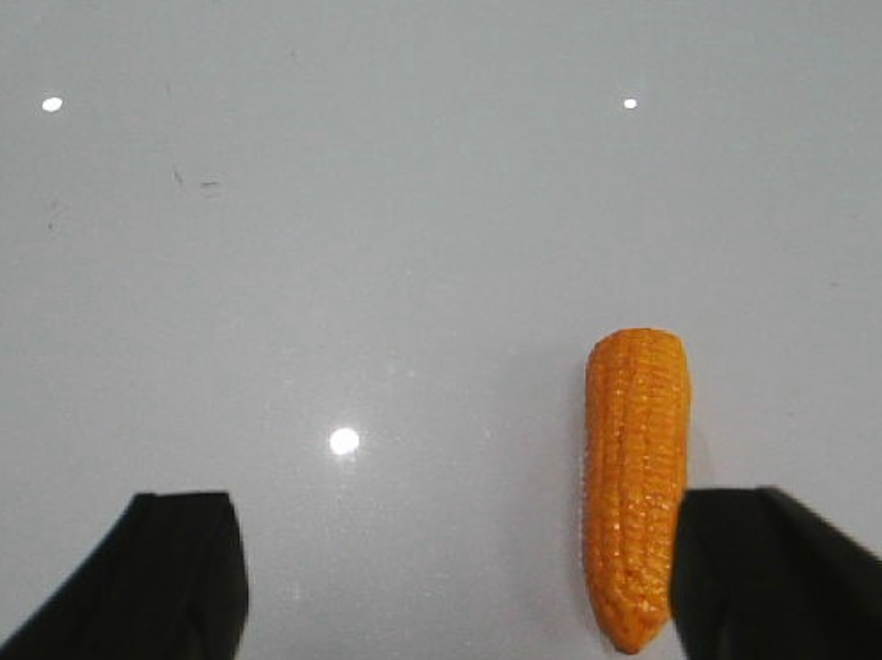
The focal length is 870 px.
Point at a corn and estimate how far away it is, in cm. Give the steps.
Pixel: (634, 483)
Endpoints: (630, 653), (641, 329)
Span in pixels = √((641 − 630)² + (653 − 329)²) = 324 px
Physical span ≈ 13.1 cm
Distance = focal length × physical span ÷ span in pixels = 870 × 13.1 ÷ 324 = 35.2 cm
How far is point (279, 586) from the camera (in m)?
0.36
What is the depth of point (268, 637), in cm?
34.5
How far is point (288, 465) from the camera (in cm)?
39.4
